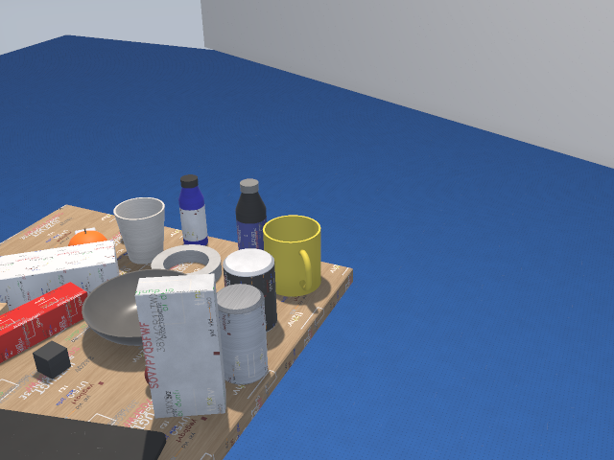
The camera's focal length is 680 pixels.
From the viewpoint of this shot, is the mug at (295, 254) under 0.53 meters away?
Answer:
no
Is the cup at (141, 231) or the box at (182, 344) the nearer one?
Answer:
the box
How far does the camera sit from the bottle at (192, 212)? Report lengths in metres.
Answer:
1.193 meters
